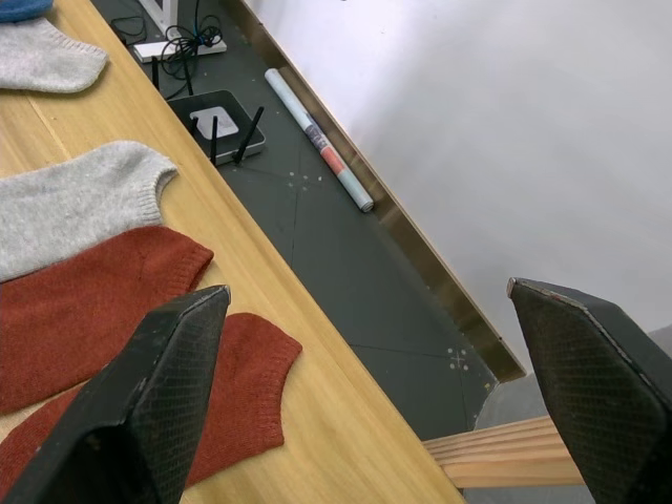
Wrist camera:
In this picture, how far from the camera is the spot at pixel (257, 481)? ~9.3 in
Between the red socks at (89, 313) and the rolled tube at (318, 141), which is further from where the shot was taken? the rolled tube
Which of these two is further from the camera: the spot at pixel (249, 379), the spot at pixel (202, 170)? the spot at pixel (202, 170)
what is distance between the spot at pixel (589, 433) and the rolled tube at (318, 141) ~50.6 in
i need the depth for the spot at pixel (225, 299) ~4.1 in
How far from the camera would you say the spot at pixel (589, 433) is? ~2.9 in
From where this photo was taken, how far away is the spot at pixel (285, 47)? ~51.2 in
